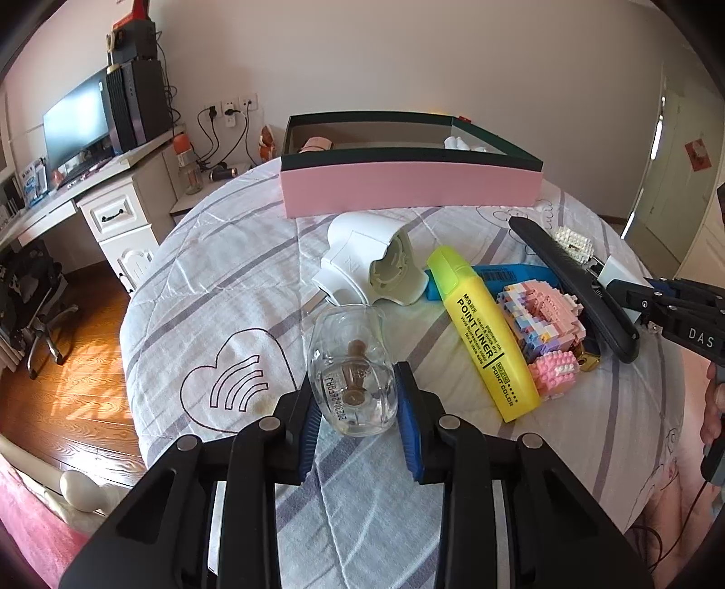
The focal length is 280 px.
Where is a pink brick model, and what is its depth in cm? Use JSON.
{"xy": [543, 330], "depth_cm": 12.2}
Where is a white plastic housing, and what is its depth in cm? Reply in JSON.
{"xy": [367, 263], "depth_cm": 13.9}
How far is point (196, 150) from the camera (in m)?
1.055
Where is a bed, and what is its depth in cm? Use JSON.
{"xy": [226, 281], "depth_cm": 17.8}
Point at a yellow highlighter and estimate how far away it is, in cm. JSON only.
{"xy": [485, 335], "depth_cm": 12.5}
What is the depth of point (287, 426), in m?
0.078
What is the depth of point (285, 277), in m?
0.180
